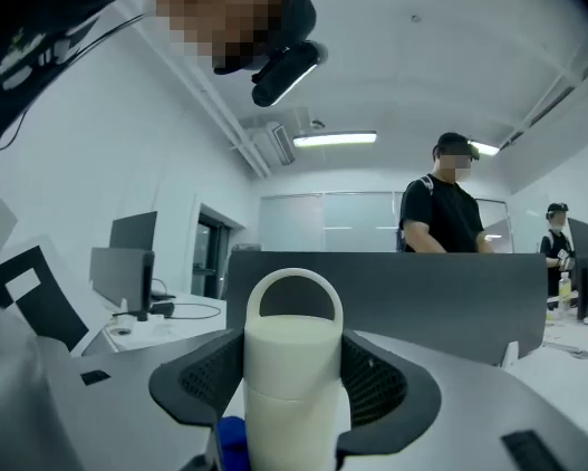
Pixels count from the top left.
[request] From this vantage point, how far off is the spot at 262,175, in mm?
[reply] 3109 mm
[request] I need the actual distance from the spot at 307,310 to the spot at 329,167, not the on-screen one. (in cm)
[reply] 295.5 cm
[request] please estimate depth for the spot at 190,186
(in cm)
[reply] 181.6 cm
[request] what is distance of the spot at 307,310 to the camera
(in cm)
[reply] 29.2 cm
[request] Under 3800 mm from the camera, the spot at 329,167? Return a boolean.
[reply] True
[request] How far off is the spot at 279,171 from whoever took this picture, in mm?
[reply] 3125 mm
